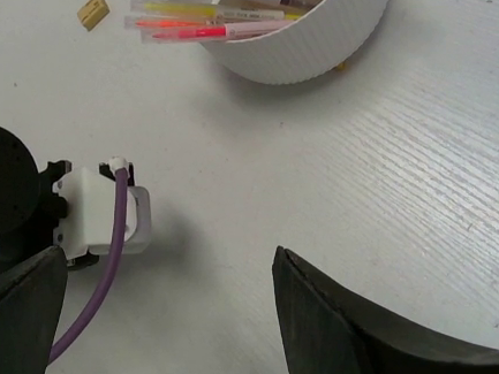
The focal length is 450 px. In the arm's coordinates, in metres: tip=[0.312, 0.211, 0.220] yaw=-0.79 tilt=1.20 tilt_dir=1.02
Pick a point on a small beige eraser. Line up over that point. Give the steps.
Small beige eraser: at (92, 12)
Going straight down, the gripper lands at: (325, 293)
Offset right in the picture ≈ -0.224 m
Offset up in the picture ≈ 0.302 m
Picture right, in the arm's axes = (cos(yaw), sin(yaw)) = (cos(-0.79), sin(-0.79)) = (0.704, -0.710)
Picture up, in the arm's axes = (-sin(yaw), cos(yaw)) = (0.710, 0.704)
Move = offset right × picture right + offset up × picture up = -0.224 × (0.704, -0.710) + 0.302 × (0.710, 0.704) = (0.057, 0.372) m
New position = tip + move = (0.312, 0.211) + (0.057, 0.372) = (0.369, 0.583) m
Length of the move = √(0.057² + 0.372²) = 0.376 m
Lined up to begin with (within 0.02 m)? 0.376 ≥ 0.02, so no
